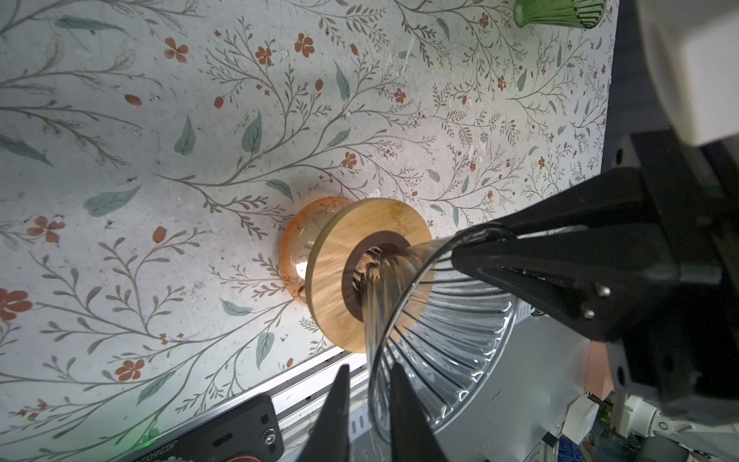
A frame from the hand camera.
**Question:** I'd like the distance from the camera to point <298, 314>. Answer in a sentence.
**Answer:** Point <298, 314> lies at roughly 25.6 centimetres from the camera.

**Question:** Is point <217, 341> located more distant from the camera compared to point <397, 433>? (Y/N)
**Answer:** Y

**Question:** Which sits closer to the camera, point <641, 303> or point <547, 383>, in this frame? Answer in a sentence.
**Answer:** Of point <641, 303> and point <547, 383>, the one in front from the camera's view is point <641, 303>.

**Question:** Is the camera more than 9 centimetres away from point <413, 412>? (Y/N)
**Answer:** N

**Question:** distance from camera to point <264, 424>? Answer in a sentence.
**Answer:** By my estimate, point <264, 424> is 24.4 centimetres from the camera.

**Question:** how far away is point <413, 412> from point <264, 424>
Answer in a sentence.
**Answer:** The straight-line distance between point <264, 424> and point <413, 412> is 24.0 centimetres.

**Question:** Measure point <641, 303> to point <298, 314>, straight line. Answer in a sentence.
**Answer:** From point <641, 303> to point <298, 314> it is 23.9 centimetres.

